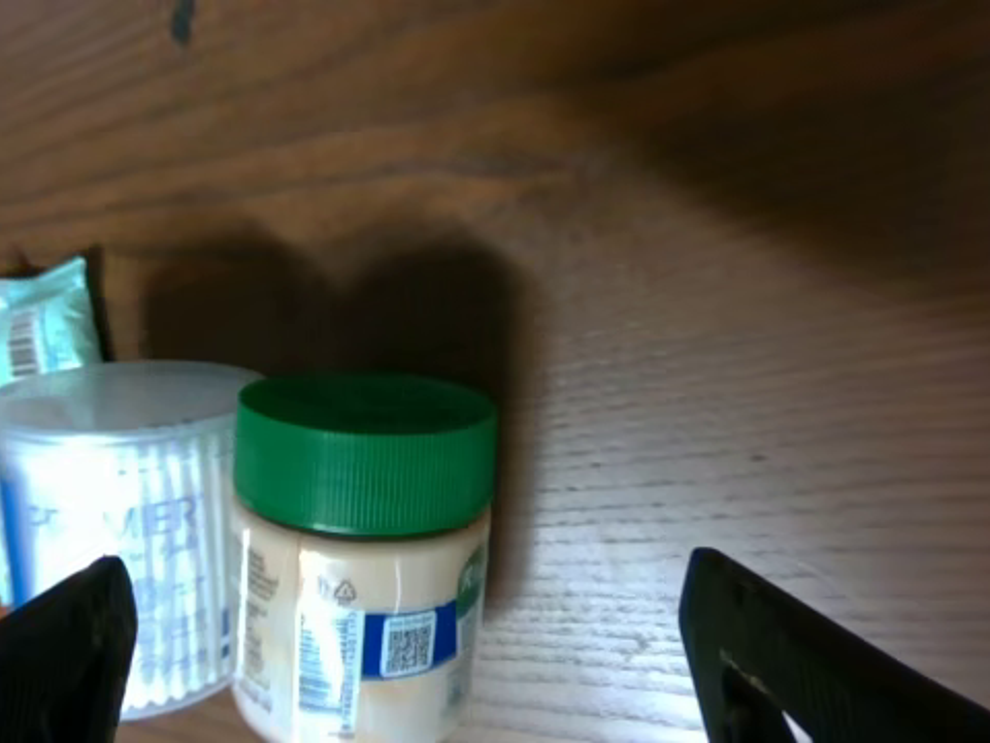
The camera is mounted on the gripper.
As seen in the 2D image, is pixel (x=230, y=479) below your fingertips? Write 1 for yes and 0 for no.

0

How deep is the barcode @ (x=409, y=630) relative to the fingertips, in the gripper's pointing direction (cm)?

4.1 centimetres

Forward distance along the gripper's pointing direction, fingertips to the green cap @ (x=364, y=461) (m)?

0.049 metres

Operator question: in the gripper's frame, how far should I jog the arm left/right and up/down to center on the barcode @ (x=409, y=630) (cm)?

right by 0.3 centimetres / down by 4.5 centimetres

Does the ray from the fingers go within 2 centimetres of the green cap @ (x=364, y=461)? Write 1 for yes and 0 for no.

1

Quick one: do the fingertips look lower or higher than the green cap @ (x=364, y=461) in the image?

lower

